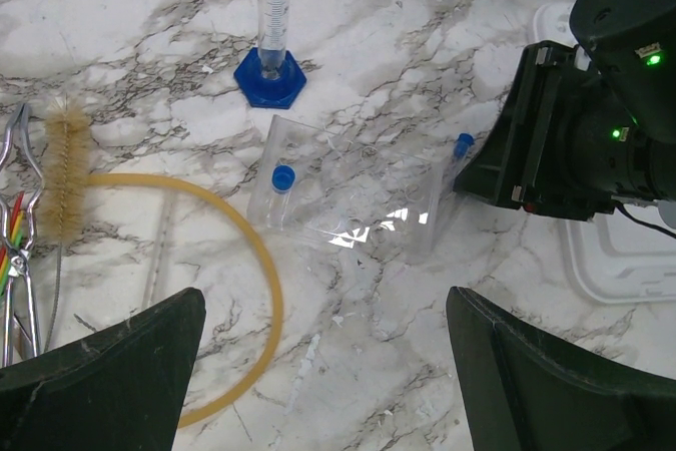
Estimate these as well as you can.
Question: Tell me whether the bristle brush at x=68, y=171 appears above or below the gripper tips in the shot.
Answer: In the shot, the bristle brush at x=68, y=171 is above the gripper tips.

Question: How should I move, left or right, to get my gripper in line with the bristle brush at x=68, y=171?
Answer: Left.

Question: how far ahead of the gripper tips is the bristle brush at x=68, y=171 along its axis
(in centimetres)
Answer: 14.0 centimeters ahead.

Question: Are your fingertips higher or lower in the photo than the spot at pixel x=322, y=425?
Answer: In the photo, the fingertips appear higher than the spot at pixel x=322, y=425.

